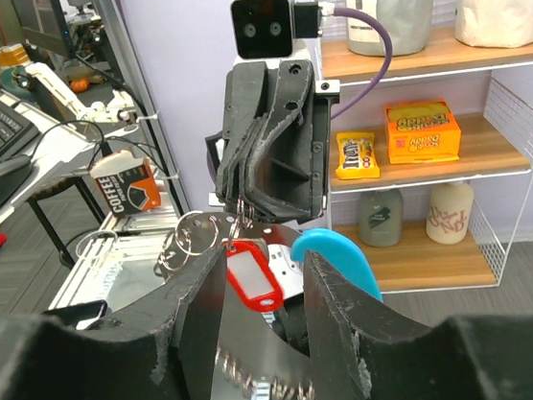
**Question:** Suppose a calibration error shifted a marker from the red key near (x=254, y=277) to the blue tag near (x=341, y=259). In which direction is the shift, left or right?
**Answer:** right

**Question:** Is a leftward move in the image the correct choice for getting from the blue tag near (x=341, y=259) to the red key near (x=254, y=277)?
**Answer:** yes

